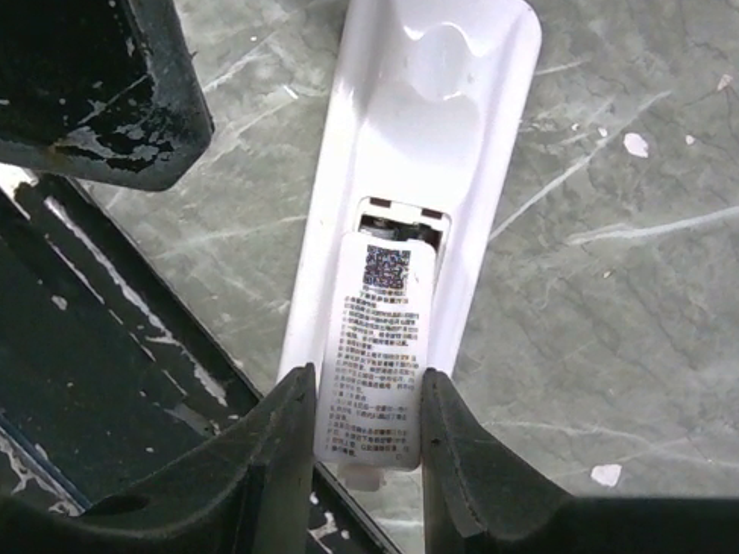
As for the spot at (371, 522) and the spot at (574, 6), the farther away is the spot at (371, 522).
The spot at (257, 304) and the spot at (700, 79) sit about 14.1 cm from each other.
In this image, the depth of the spot at (700, 79) is roughly 18.0 cm.
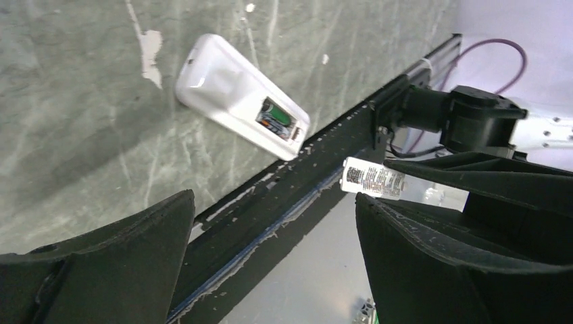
As for the spot at (187, 214) and the spot at (111, 138), the farther away is the spot at (111, 138).
The spot at (271, 194) and the spot at (113, 283) sit about 21.6 cm from each other.
In this image, the depth of the spot at (271, 194) is roughly 29.3 cm.
